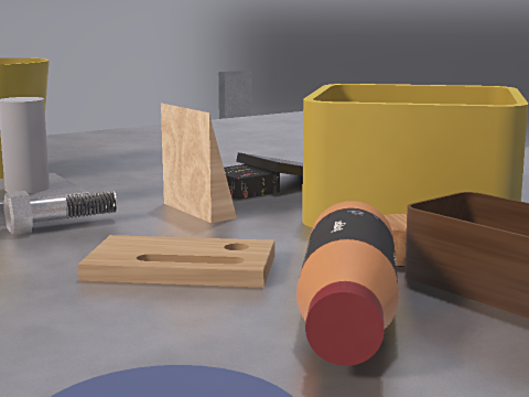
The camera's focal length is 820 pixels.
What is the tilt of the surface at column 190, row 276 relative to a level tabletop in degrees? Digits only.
90

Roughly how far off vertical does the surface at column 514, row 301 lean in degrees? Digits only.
0

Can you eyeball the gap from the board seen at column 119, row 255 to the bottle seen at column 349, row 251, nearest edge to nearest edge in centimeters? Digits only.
2.5

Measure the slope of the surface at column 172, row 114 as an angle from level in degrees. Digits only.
90

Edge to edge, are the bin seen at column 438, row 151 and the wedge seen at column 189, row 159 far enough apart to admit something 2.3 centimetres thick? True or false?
True.

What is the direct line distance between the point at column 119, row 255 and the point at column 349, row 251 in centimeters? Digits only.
15.6

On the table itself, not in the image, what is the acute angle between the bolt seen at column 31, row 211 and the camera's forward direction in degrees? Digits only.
63

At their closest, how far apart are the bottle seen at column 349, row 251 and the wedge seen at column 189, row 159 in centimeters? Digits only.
13.0

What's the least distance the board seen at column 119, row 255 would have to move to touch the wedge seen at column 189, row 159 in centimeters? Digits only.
6.8

